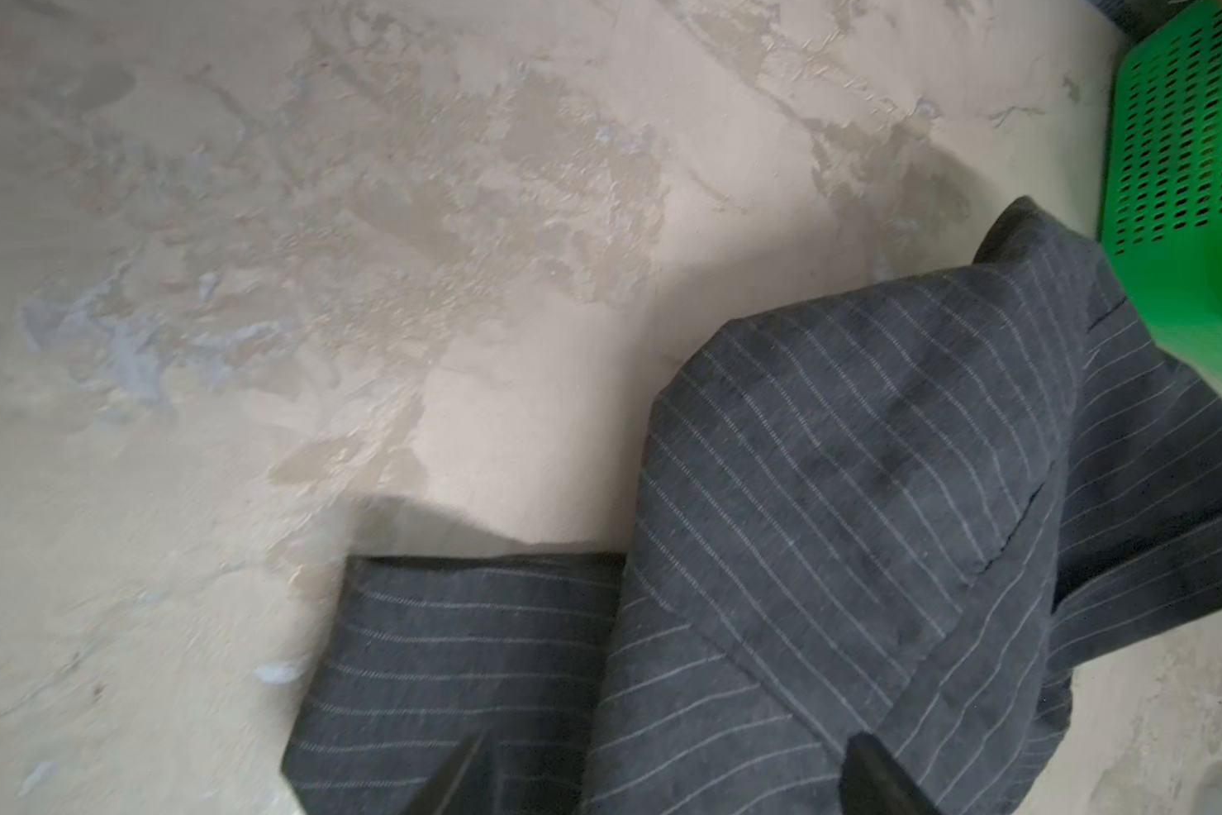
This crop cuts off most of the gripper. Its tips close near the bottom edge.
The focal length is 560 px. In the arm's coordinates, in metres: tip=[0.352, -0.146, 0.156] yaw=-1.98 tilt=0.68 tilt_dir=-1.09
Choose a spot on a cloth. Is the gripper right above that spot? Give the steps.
Cloth: at (952, 490)
Spot straight below the gripper: (512, 611)
Error right in the picture ≈ 0.142 m
Error up in the picture ≈ 0.041 m
Picture right, in the arm's axes = (cos(yaw), sin(yaw)) = (cos(-1.98), sin(-1.98)) = (-0.398, -0.917)
Picture up, in the arm's axes = (-sin(yaw), cos(yaw)) = (0.917, -0.398)
Move = error right × picture right + error up × picture up = 0.142 × (-0.398, -0.917) + 0.041 × (0.917, -0.398) = (-0.019, -0.147) m
Goal = tip + move = (0.352, -0.146) + (-0.019, -0.147) = (0.333, -0.293) m
Length of the move = √((-0.019)² + (-0.147)²) = 0.148 m
Lined up (within 0.02 m)? 0.148 ≥ 0.02, so no
